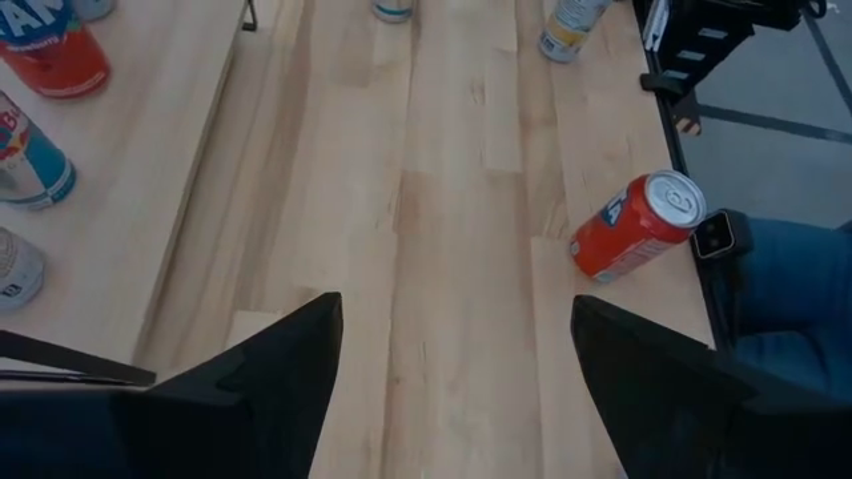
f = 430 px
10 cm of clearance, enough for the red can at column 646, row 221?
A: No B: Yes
B

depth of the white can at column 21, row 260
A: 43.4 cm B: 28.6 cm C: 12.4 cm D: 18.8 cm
B

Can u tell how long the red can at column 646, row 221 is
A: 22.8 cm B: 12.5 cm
B

